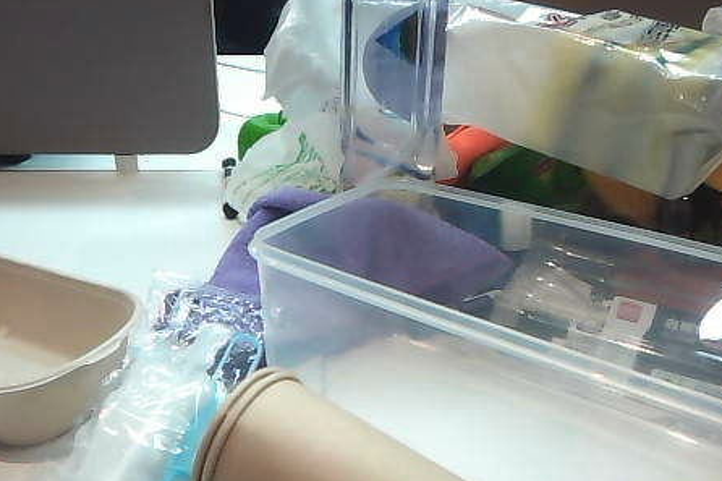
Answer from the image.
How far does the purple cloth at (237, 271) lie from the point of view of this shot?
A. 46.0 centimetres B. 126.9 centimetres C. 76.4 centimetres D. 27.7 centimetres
A. 46.0 centimetres
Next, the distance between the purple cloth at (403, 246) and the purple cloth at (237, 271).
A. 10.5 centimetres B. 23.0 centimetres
A. 10.5 centimetres
